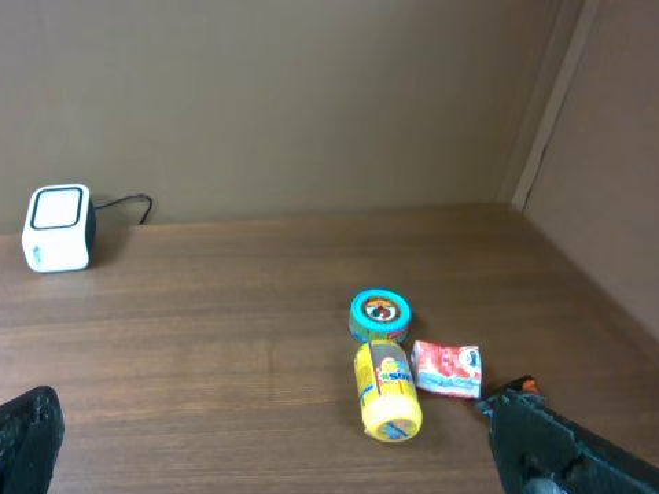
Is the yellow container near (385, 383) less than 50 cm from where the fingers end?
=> Yes.
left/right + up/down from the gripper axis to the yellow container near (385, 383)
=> Right: 10.5 cm / down: 23.2 cm.
